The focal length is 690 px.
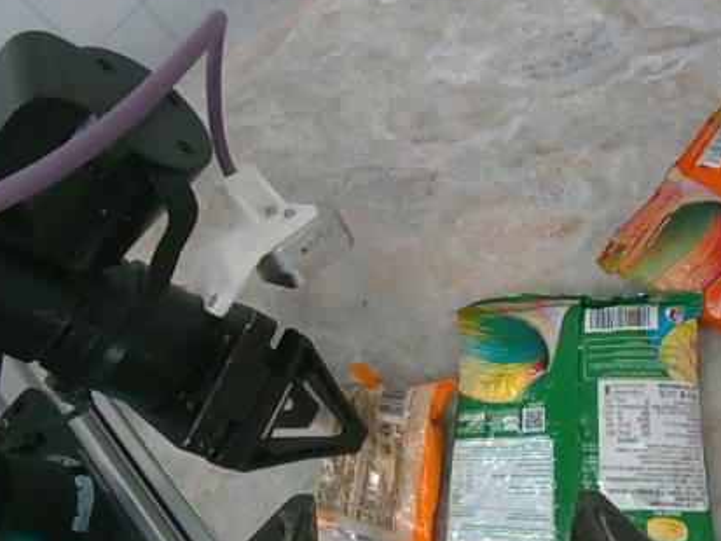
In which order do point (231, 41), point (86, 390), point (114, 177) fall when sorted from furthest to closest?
point (231, 41) → point (86, 390) → point (114, 177)

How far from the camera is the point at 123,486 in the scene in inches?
17.92

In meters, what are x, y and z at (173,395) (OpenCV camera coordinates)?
(-0.079, 0.053, 0.299)

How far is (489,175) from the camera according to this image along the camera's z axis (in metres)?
0.44

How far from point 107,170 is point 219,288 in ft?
0.27

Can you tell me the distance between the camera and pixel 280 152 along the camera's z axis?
1.746 feet

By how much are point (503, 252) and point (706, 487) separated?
0.18 m

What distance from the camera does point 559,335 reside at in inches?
13.48

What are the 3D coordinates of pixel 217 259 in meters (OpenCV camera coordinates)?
(-0.062, -0.005, 0.307)

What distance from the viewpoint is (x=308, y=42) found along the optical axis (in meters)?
0.57

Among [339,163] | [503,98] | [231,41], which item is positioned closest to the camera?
[503,98]

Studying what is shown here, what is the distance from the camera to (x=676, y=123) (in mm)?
398

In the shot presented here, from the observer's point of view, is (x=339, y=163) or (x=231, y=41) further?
(x=231, y=41)

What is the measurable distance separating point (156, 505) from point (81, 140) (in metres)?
0.30

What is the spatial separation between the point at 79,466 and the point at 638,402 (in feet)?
1.18

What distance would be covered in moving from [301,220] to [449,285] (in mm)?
139

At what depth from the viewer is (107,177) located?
23.6 cm

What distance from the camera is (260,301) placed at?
478mm

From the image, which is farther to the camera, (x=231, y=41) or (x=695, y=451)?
(x=231, y=41)

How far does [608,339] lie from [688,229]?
0.07 metres

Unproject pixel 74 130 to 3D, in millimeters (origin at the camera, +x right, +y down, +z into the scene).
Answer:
(-90, -44, 225)

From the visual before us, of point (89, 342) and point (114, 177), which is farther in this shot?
point (89, 342)

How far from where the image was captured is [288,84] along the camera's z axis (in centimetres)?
56.2
